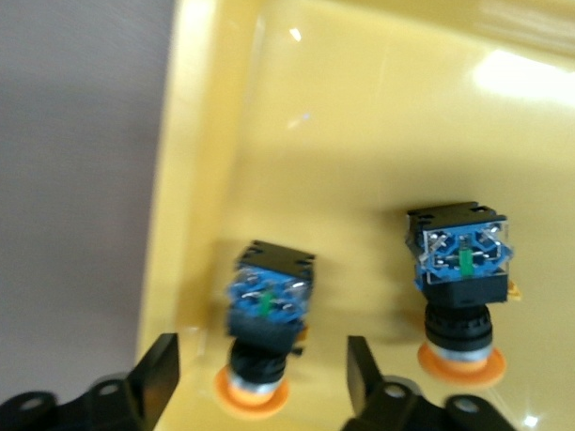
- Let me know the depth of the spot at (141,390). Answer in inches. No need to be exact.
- 5 inches.
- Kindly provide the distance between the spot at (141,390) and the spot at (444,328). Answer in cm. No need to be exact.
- 12 centimetres.
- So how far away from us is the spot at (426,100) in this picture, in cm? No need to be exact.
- 16 centimetres.
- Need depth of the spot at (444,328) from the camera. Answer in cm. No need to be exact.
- 16 centimetres.
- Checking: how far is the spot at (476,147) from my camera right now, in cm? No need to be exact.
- 16 centimetres.
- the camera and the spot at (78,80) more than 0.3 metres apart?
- No.
